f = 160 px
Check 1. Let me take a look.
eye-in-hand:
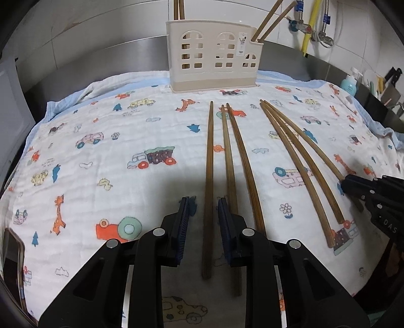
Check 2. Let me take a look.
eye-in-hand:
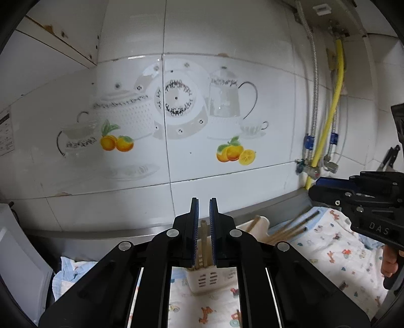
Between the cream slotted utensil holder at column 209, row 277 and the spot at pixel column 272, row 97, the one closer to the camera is the cream slotted utensil holder at column 209, row 277.
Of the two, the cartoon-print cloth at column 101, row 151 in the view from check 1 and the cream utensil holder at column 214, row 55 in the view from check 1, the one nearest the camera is the cartoon-print cloth.
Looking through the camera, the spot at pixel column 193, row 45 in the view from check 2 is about 0.23 meters away.
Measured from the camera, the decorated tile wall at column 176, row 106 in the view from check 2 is 0.26 meters away.
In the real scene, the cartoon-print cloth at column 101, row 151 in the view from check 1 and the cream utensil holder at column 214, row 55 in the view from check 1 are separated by 0.24 meters, point to point.
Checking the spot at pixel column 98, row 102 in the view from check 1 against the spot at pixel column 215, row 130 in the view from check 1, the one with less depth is the spot at pixel column 215, row 130 in the view from check 1.
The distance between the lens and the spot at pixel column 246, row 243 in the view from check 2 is 0.07 meters.
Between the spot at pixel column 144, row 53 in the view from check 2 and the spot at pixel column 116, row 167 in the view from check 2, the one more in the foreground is the spot at pixel column 144, row 53 in the view from check 2.
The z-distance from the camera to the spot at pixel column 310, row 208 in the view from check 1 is 0.12 meters.
